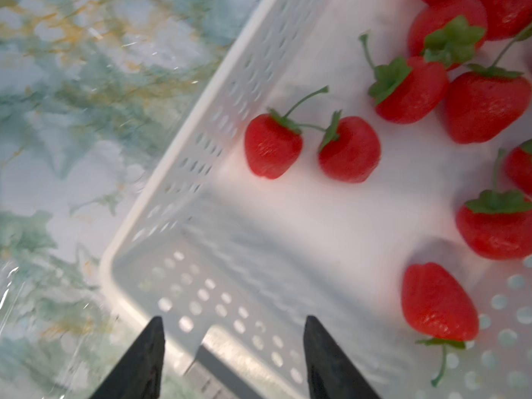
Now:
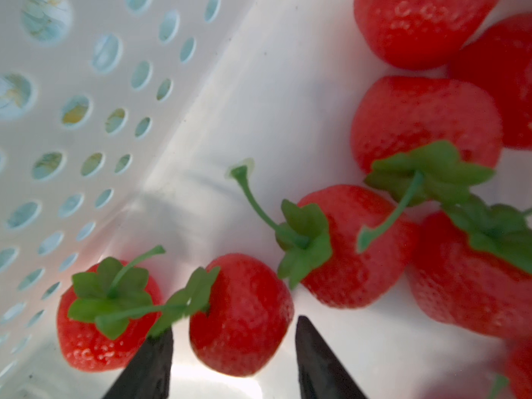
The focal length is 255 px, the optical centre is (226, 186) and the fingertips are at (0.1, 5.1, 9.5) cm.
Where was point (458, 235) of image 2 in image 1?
[471, 74]
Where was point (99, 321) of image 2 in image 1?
[285, 122]
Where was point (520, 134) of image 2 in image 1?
[496, 25]
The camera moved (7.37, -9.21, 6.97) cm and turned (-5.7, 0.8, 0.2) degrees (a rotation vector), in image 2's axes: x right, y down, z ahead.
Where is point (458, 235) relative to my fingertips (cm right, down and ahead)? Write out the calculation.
Same point in image 1: (471, 74)
Lens distortion: small, but non-square pixels can throw off triangulation
Depth ≈ 7.7 cm
Right of the camera = (x − centre x) × depth / focal length = (458 − 226) × 7.7 / 255 = 7.0 cm
Down from the camera = (y − centre y) × depth / focal length = (235 − 186) × 7.7 / 255 = 1.5 cm
Offset = (right, down, depth) − fingertips = (7.0, 1.5, 7.7) − (0.1, 5.1, 9.5) = (6.9, -3.6, -1.8) cm
Between the fingers? no
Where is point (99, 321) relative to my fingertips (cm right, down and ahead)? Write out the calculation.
Same point in image 1: (285, 122)
Lens distortion: small
Corrected for the turn = (285, 122) rotated by (5.7, -0.8, -0.2) degrees = (283, 94)
Parallax in y = 94 − 321 = -227 px
Pixels from centre = 94 − 186 = -92 px
Depth = (focal length × move down − pixels from centre × move ahead) / parallax = (255 × (-9.21) − (-92) × 6.97) / (-227) = (-2348.55 − (-641.24)) / (-227) = -1707.31 / (-227) = 7.5 cm
Right of the camera ≈ -3.8 cm
Down from the camera ≈ 3.7 cm
Offset = (right, down, depth) − fingertips = (-3.8, 3.7, 7.5) − (0.1, 5.1, 9.5) = (-3.9, -1.4, -2.0) cm
Between the fingers? no
